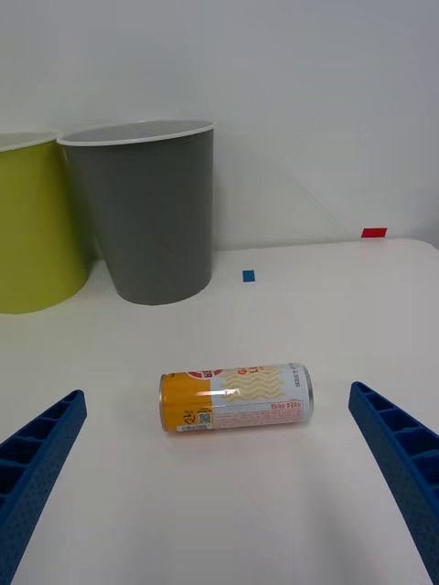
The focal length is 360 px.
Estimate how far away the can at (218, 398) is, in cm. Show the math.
Actual size ~ 13.1 cm
Edge pixels: (160, 403), (311, 392)
Apparent size = sqrt((311 - 160)**2 + (403 - 392)**2) = 151 px
Depth = focal length * actual size / apparent size = 360 * 13.1 / 151 = 31.2 cm
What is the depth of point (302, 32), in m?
0.501
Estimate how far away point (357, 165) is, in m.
0.603
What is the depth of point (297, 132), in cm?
57.4
